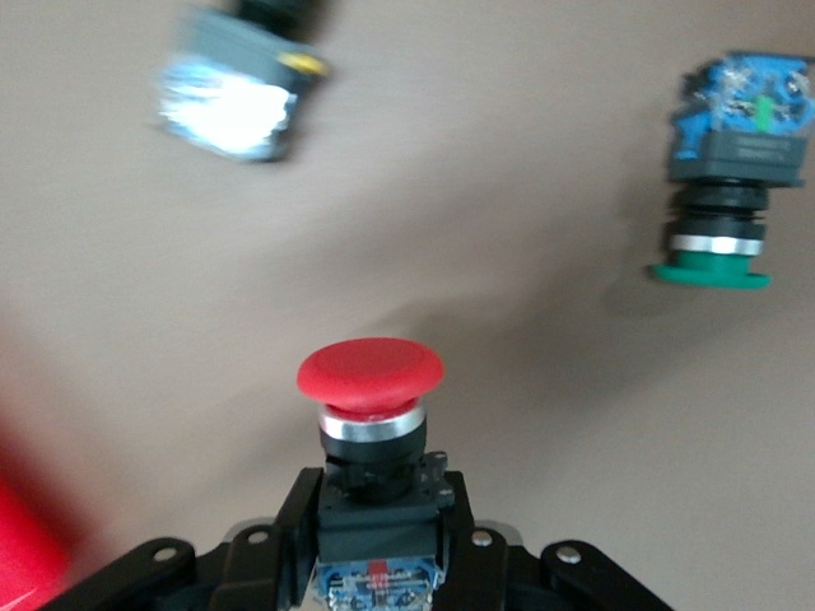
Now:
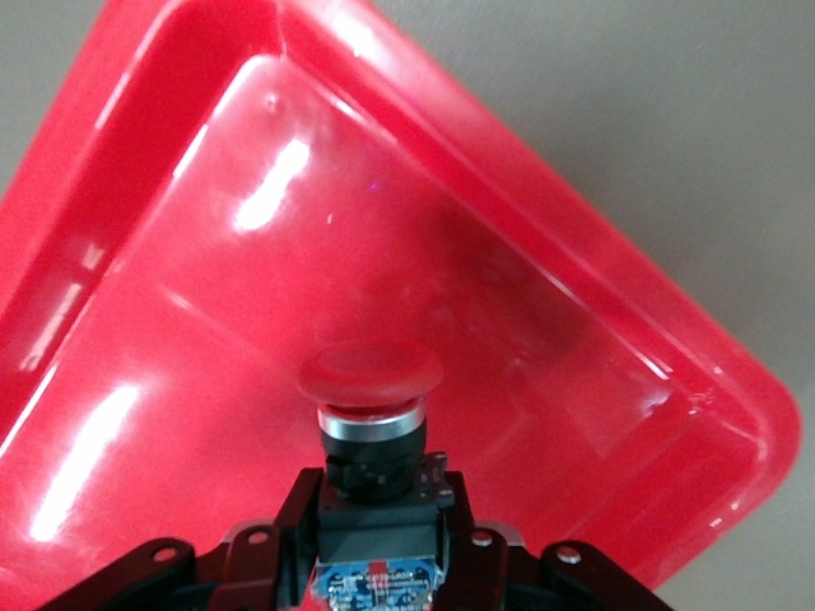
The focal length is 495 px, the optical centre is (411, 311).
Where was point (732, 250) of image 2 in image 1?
[101, 454]
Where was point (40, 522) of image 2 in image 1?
out of view
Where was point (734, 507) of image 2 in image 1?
out of view
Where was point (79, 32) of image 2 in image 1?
out of view
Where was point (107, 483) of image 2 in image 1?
out of view
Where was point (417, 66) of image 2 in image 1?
out of view
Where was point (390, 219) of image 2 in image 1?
out of view
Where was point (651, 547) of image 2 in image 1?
out of view
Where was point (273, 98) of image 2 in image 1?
out of view
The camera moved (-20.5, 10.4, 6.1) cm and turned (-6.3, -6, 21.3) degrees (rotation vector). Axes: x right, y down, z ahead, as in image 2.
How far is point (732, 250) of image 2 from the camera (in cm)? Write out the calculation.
Same point in image 1: (101, 454)
Lens distortion: small
Without the rotation = (101, 454) rotated by (6.3, 6, -21.3) degrees = (233, 476)
Parallax in x = 233 - 732 = -499 px
Pixels from centre = 233 - 411 = -178 px
Depth = (focal length * move right - pixels from centre * move ahead) / parallax = (495 * (-20.5) - (-178) * 6.1) / (-499) = (-10147.5 - (-1085.8)) / (-499) = -9061.7 / (-499) = 18.2 cm
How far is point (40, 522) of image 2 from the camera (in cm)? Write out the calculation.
Same point in image 1: out of view, so can't triangulate
Depth ~ 20.7 cm
